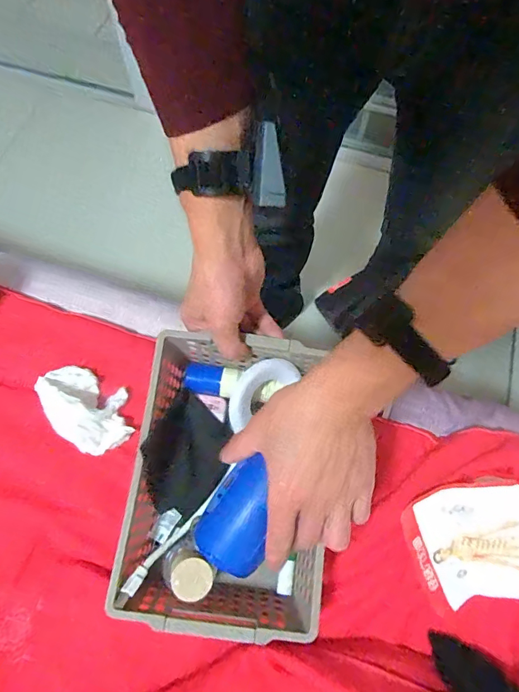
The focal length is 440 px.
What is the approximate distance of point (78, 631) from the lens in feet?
1.453

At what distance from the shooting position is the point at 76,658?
0.430m

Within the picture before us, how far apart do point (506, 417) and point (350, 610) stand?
302 millimetres

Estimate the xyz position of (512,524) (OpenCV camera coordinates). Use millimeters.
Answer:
(242, 171, 419)

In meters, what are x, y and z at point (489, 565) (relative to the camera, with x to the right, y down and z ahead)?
(0.236, 0.225, 0.449)

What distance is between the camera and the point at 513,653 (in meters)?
0.443

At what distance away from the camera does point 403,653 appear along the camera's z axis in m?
0.434

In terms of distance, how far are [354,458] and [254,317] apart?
0.194m

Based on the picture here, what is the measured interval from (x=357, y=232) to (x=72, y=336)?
0.746 m

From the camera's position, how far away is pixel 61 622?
0.443 meters

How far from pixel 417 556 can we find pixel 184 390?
29.8cm

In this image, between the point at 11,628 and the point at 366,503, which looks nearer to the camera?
the point at 366,503

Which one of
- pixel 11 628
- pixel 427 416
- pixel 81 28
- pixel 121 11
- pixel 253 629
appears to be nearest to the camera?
pixel 121 11

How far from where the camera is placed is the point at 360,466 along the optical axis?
1.174 feet

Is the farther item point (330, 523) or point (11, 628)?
point (11, 628)

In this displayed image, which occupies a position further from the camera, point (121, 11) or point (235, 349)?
point (235, 349)

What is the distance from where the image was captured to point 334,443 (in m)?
0.342

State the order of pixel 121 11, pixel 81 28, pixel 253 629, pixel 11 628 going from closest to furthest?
1. pixel 121 11
2. pixel 253 629
3. pixel 11 628
4. pixel 81 28

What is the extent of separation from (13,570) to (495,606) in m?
0.508

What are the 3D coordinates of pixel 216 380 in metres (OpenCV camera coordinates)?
(-0.049, 0.039, 0.505)

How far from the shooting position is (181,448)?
0.480 meters

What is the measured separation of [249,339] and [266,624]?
26.5 cm

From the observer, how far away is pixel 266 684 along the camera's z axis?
41.2 centimetres
